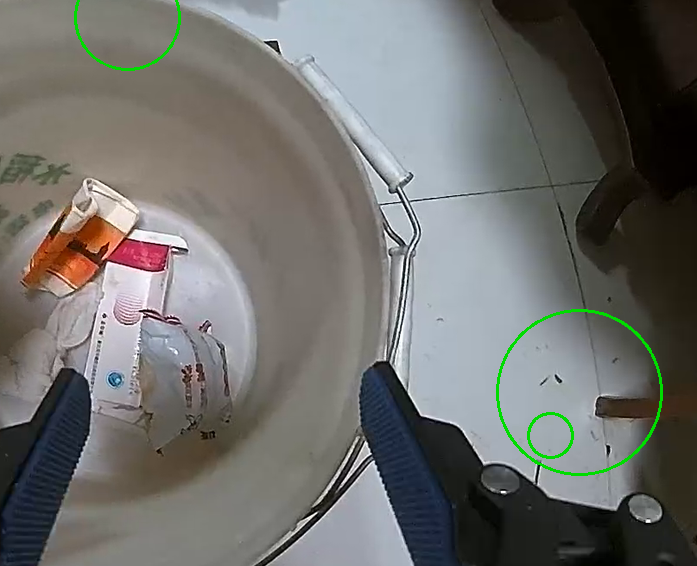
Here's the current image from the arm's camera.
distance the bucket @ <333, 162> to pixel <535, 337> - 77.1 centimeters
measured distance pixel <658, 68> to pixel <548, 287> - 49.6 centimeters
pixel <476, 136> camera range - 92.9 centimeters
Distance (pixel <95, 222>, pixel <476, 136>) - 76.1 centimeters
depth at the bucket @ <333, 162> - 19.1 centimeters
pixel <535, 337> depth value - 87.3 centimeters
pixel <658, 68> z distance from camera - 85.6 centimeters
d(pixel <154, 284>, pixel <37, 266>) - 8.5 centimeters
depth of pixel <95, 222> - 32.9 centimeters
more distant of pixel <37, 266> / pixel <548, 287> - Pixel <548, 287>
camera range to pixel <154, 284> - 34.4 centimeters
